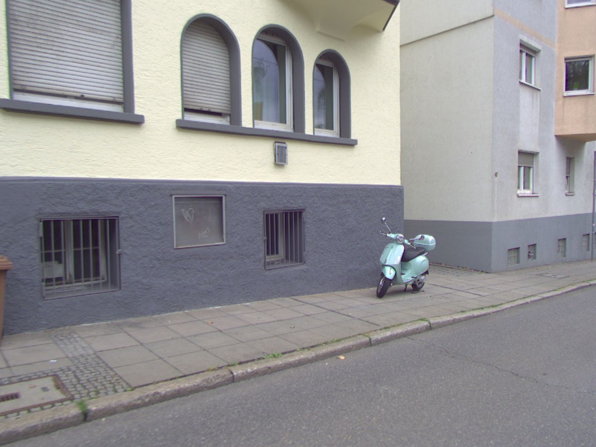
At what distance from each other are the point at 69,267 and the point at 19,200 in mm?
1065

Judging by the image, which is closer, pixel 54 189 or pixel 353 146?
pixel 54 189

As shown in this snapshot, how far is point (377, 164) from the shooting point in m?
9.35

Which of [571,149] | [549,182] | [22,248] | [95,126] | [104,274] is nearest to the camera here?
[22,248]

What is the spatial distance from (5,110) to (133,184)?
1615 millimetres

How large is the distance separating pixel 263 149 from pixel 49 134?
127 inches

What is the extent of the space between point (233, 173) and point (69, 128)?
2.44 m

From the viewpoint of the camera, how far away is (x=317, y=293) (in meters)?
8.13

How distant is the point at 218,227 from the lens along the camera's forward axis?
6.76m

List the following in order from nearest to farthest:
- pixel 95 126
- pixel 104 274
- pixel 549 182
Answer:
pixel 95 126 < pixel 104 274 < pixel 549 182

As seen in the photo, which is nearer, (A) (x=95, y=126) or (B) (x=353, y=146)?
(A) (x=95, y=126)

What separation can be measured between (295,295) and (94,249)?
3336mm

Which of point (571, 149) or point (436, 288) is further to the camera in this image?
point (571, 149)

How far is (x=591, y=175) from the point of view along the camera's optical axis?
18.3m

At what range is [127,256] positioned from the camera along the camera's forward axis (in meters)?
5.74

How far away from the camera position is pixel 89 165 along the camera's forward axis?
18.0 feet

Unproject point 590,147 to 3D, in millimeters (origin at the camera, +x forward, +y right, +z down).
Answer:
(18137, 11540, -2870)

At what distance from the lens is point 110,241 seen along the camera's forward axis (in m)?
6.03

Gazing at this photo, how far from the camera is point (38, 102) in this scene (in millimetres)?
5316

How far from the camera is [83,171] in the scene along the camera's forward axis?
545 cm

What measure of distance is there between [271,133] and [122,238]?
2952 millimetres

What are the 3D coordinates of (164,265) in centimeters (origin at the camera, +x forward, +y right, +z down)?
(608, -185, 56)

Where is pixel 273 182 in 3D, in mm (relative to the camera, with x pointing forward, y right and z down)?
(7358, -411, -646)
